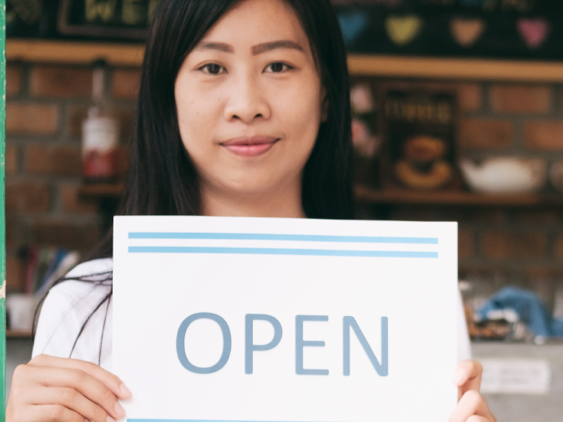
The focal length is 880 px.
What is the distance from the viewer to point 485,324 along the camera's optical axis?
2.45 meters

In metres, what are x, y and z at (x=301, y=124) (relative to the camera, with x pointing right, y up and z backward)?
(0.02, 0.10, -1.07)

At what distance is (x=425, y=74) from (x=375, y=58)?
23cm

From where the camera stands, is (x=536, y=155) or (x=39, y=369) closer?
(x=39, y=369)

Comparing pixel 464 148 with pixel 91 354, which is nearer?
pixel 91 354

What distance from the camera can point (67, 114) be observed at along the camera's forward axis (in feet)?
11.2

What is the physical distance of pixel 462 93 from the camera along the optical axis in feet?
11.4

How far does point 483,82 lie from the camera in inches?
137

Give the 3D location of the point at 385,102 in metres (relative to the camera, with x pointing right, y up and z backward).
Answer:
(0.41, 0.42, -3.42)

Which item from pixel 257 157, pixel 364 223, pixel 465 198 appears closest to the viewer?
pixel 364 223

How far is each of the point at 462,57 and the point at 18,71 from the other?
166cm

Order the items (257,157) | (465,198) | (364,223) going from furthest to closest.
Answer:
(465,198) → (257,157) → (364,223)

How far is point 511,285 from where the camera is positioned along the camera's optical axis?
340 centimetres

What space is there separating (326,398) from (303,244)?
0.16 m

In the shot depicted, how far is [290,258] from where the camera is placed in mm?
894

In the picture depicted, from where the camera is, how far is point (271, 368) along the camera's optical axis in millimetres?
884

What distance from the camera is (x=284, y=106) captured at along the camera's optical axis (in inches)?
41.4

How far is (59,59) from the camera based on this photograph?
3.35 m

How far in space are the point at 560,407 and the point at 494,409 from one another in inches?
7.1

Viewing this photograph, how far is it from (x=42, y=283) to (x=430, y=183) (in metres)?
1.44

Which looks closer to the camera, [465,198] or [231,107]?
[231,107]

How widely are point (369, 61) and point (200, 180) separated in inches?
89.7

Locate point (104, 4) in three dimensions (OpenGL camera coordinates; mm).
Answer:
(-630, 740, -3259)
